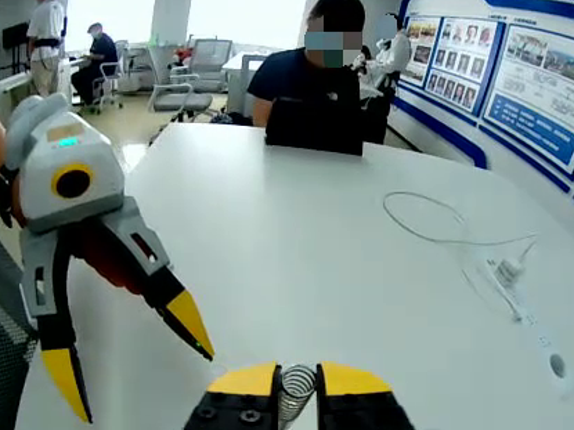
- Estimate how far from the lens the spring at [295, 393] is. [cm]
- 11 cm
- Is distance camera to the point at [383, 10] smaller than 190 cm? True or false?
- false
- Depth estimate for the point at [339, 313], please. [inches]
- 11 in
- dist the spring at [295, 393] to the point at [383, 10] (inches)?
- 200 in
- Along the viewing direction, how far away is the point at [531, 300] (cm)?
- 32 cm
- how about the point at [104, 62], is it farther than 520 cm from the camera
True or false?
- false
